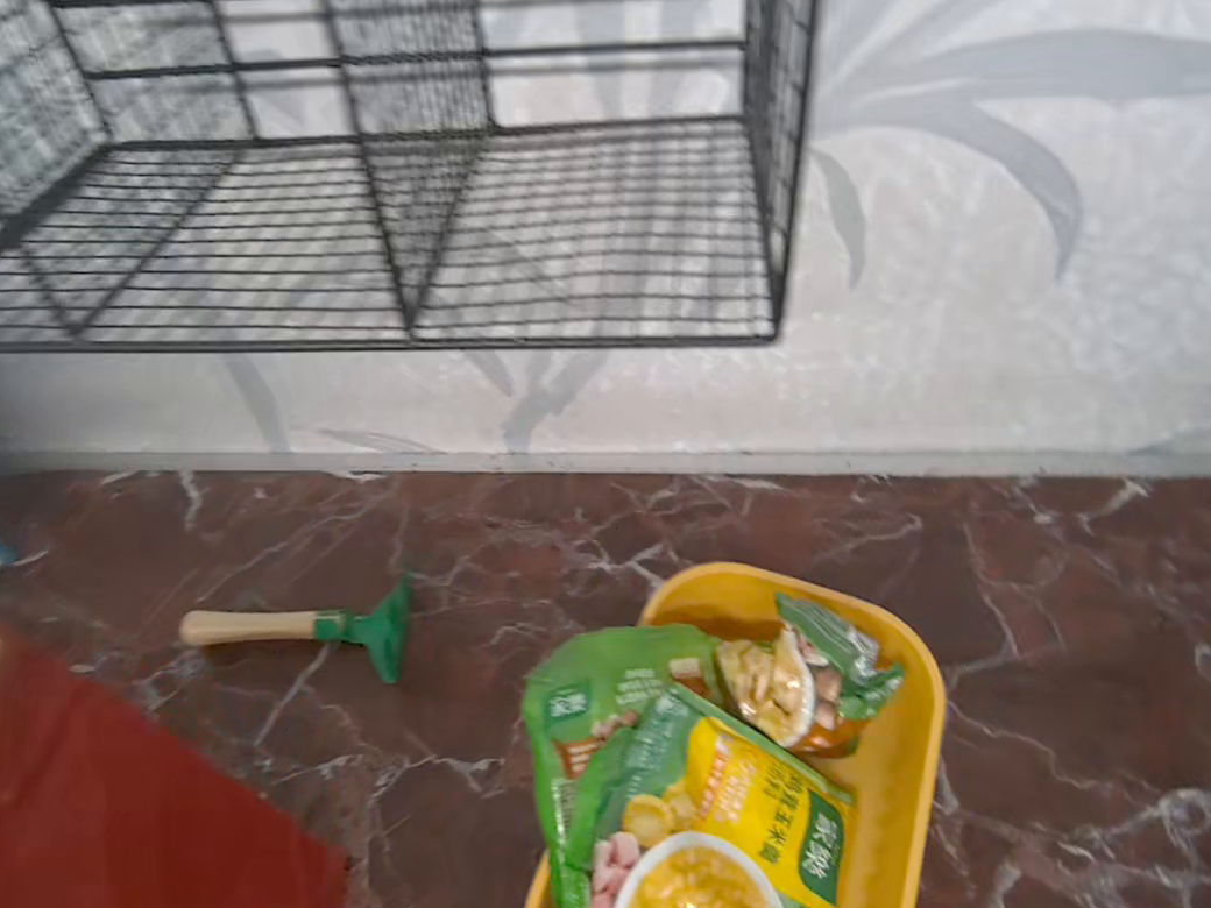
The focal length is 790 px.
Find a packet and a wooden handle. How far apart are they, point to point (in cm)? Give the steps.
Packet: pixel (807, 685), depth ~ 40.9 cm
Wooden handle: pixel (210, 626), depth ~ 51.9 cm
Difference across the image ~ 36.6 cm
Depth difference = 51.9 - 40.9 = 11.0 cm
Total distance = sqrt(difference across the image**2 + depth difference**2) = sqrt(36.6**2 + 11.0**2) = 38.2 cm
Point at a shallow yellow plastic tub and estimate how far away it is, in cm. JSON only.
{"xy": [714, 597], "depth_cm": 46.9}
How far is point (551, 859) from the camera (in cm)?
37.4
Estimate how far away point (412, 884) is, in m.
0.440
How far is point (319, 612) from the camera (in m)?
0.525
